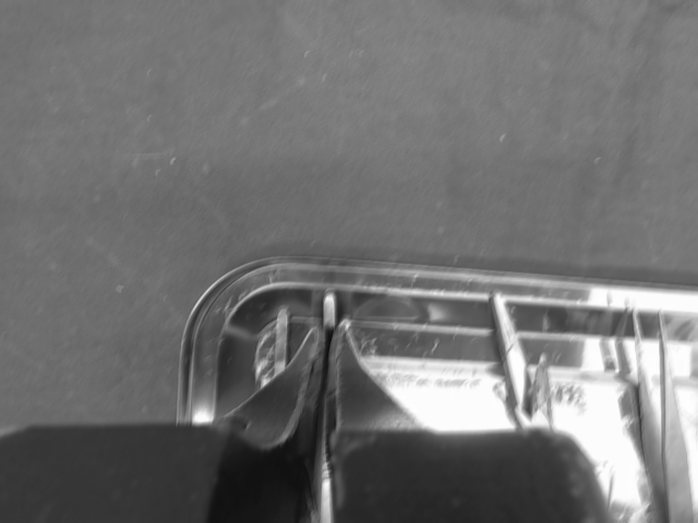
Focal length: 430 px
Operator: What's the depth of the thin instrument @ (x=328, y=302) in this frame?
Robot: 146 mm
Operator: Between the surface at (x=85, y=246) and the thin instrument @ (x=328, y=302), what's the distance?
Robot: 85 mm
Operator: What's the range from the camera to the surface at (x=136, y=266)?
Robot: 145 mm
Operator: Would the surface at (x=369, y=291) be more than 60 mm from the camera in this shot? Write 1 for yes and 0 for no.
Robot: 1
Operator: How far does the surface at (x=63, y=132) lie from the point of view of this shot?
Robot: 141 mm
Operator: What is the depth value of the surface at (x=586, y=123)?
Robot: 150 mm
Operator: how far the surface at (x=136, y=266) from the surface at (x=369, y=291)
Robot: 80 mm
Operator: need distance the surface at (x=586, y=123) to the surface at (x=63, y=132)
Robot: 181 mm
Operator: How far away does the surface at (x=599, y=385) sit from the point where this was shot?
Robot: 156 mm
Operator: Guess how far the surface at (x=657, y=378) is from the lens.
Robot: 156 mm
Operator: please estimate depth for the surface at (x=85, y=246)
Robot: 144 mm
